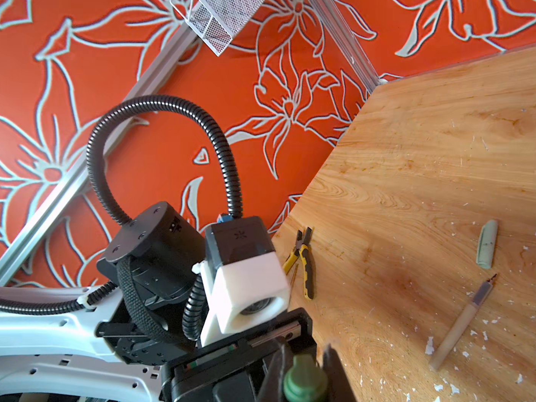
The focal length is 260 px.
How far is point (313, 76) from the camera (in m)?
0.715
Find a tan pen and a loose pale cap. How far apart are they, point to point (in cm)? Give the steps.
Tan pen: pixel (462, 324), depth ≈ 28.1 cm
Loose pale cap: pixel (487, 244), depth ≈ 30.5 cm
Gap across the image ≈ 9.2 cm
Depth gap = 30.5 - 28.1 = 2.4 cm
Distance = √(gap across the image² + depth gap²) = √(9.2² + 2.4²) = 9.5 cm
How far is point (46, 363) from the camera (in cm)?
29.1
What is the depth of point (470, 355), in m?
0.270
